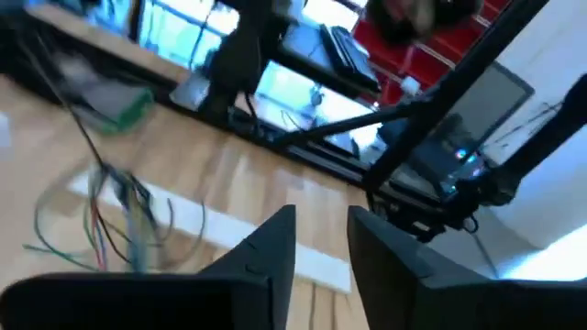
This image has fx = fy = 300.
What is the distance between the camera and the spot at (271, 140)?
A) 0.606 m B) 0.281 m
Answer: A)
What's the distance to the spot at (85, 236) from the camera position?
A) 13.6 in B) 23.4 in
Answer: A)
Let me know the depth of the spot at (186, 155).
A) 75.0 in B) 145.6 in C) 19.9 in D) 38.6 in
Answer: C)
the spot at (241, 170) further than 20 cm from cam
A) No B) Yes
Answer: B)
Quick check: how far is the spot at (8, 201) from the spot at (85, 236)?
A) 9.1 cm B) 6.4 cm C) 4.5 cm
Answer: A)
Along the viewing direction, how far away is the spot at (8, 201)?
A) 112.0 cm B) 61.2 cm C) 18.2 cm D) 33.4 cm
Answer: D)
